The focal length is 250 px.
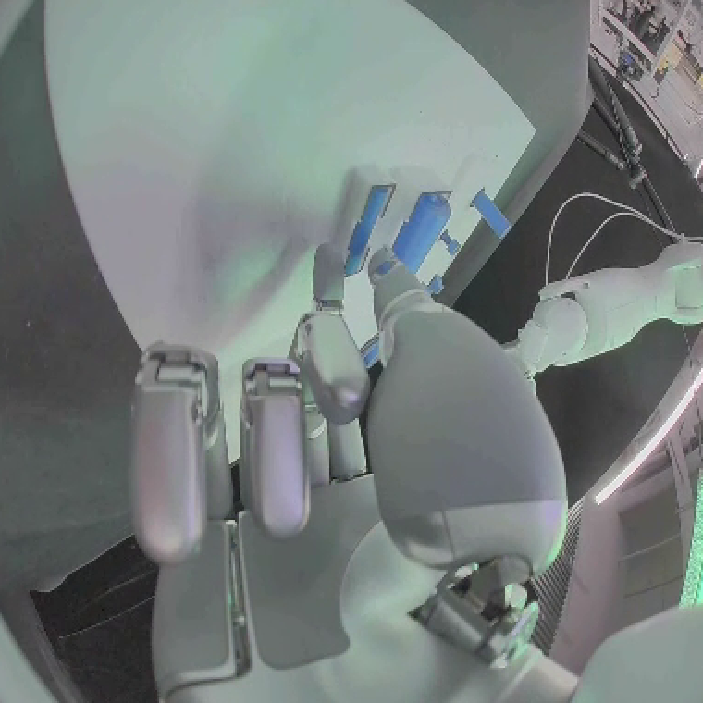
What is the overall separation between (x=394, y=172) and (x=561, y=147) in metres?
0.567

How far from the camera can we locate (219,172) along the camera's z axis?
0.072m

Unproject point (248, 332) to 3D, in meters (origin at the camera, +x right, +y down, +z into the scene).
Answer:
(-0.067, -0.009, 0.154)

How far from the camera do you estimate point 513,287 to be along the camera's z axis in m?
0.674

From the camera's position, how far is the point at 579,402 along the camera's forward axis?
700 millimetres

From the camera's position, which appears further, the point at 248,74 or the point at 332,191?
the point at 332,191

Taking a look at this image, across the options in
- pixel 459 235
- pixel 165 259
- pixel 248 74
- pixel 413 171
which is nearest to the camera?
pixel 248 74

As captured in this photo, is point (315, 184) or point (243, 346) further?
point (243, 346)

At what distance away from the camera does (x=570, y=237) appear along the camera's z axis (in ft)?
1.633

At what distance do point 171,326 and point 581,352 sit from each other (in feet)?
1.549

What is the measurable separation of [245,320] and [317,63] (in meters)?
0.116

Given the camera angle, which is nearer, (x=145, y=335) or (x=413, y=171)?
(x=145, y=335)

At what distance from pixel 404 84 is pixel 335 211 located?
0.064 metres

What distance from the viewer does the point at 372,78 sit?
0.254 ft

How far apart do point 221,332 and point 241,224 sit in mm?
61

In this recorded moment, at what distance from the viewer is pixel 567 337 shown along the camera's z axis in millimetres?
281

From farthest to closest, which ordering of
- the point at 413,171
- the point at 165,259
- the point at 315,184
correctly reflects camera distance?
the point at 413,171
the point at 315,184
the point at 165,259

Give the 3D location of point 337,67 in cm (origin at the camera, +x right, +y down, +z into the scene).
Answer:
(-0.6, -8.2, 6.7)

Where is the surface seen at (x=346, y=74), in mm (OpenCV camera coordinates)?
(-3, -83, 71)

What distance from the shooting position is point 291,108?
7.0cm

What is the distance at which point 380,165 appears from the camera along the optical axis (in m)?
0.120

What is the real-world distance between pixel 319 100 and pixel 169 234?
0.225ft

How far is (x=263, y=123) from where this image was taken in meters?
0.069
